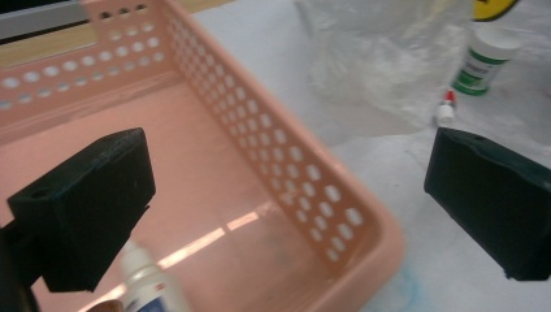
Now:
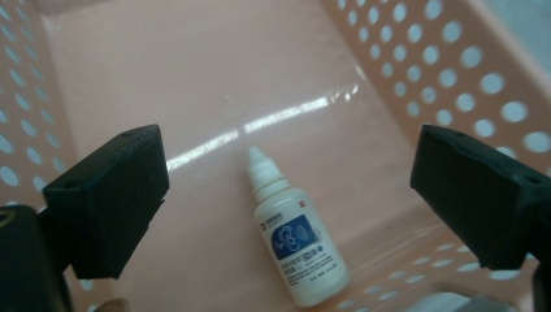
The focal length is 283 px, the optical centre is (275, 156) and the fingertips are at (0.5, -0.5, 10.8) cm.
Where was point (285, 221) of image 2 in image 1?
[141, 306]
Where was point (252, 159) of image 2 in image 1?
[126, 250]
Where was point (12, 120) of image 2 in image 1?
out of view
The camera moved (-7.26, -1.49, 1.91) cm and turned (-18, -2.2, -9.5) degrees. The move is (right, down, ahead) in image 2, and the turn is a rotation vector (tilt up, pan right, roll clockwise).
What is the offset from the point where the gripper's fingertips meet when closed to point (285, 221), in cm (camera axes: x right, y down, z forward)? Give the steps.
In image 1: (141, 306)
Lens distortion: small
Corrected for the turn = (141, 306) rotated by (18, 2.2, 9.5) degrees = (152, 185)
Shift in x = 152 − 285 = -133 px
Pixels from centre = 152 − 275 = -123 px
Depth = (focal length × move right − pixels from centre × move ahead) / shift = (283 × (-7.26) − (-123) × 1.91) / (-133) = (-2054.58 − (-234.93)) / (-133) = -1819.65 / (-133) = 13.7 cm
Right of the camera = (x − centre x) × depth / focal length = (285 − 275) × 13.7 / 283 = 0.5 cm
Down from the camera = (y − centre y) × depth / focal length = (221 − 156) × 13.7 / 283 = 3.1 cm
From the fingertips = (right, down, depth) − fingertips = (0.5, 3.1, 13.7) − (0.5, -0.5, 10.8) = (0.0, 3.6, 2.9) cm
Between the fingers? no
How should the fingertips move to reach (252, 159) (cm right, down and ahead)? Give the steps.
In image 1: (126, 250)
Lens distortion: small
Corrected for the turn = (126, 250) rotated by (18, 2.2, 9.5) degrees = (139, 134)
Shift in x = 139 − 252 = -113 px
Pixels from centre = 139 − 275 = -136 px
Depth = (focal length × move right − pixels from centre × move ahead) / shift = (283 × (-7.26) − (-136) × 1.91) / (-113) = (-2054.58 − (-259.76)) / (-113) = -1794.82 / (-113) = 15.9 cm
Right of the camera = (x − centre x) × depth / focal length = (252 − 275) × 15.9 / 283 = -1.3 cm
Down from the camera = (y − centre y) × depth / focal length = (159 − 156) × 15.9 / 283 = 0.2 cm
From the fingertips = (right, down, depth) − fingertips = (-1.3, 0.2, 15.9) − (0.5, -0.5, 10.8) = (-1.8, 0.7, 5.1) cm
Between the fingers? no
